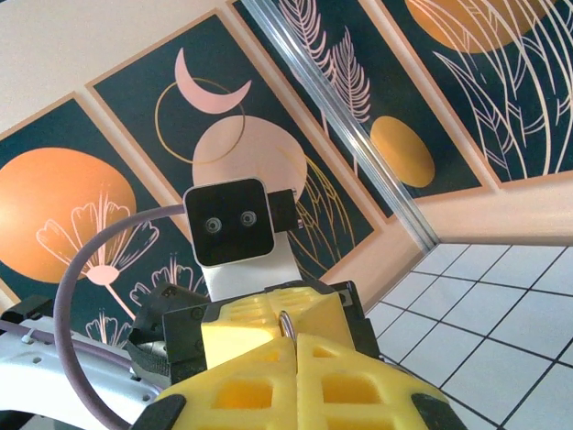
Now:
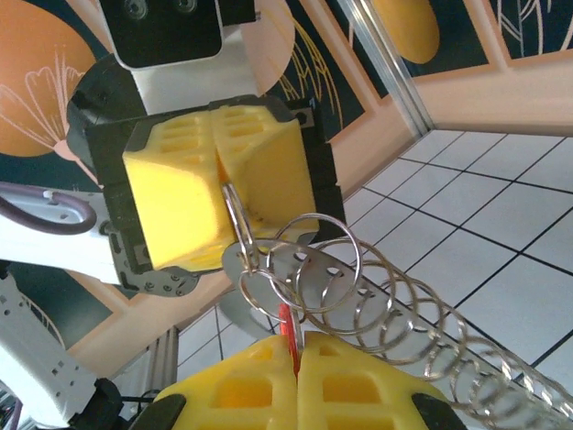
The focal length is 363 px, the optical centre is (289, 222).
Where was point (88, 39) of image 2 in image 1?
[130, 179]
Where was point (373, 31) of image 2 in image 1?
[374, 162]
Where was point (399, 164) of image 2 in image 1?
[412, 277]
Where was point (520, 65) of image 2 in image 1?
[510, 187]
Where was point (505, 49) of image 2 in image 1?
[494, 174]
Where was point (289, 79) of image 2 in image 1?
[303, 205]
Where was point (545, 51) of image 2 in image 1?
[529, 176]
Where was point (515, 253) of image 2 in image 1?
[551, 362]
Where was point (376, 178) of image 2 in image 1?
[392, 291]
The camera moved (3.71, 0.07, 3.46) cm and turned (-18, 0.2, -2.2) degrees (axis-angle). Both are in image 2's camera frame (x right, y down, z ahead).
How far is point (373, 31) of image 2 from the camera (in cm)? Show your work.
In image 1: (374, 162)
Lens distortion: small
With the camera's turn undone = (374, 162) rotated by (18, -0.2, 2.2) degrees = (387, 38)
Disparity in x = 387 - 373 = 14 px
Pixels from centre = 387 - 289 = 98 px
Depth = (focal length * move right - pixels from centre * move ahead) / disparity = (363 * 3.71 - 98 * 3.46) / 14 = (1346.73 - 339.08) / 14 = 1007.65 / 14 = 72.0 cm
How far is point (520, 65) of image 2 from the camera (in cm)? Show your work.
In image 1: (510, 187)
Lens distortion: small
With the camera's turn undone = (510, 187) rotated by (18, -0.2, 2.2) degrees = (530, 74)
Disparity in x = 530 - 520 = 10 px
Pixels from centre = 530 - 289 = 241 px
Depth = (focal length * move right - pixels from centre * move ahead) / disparity = (363 * 3.71 - 241 * 3.46) / 10 = (1346.73 - 833.86) / 10 = 512.87 / 10 = 51.3 cm
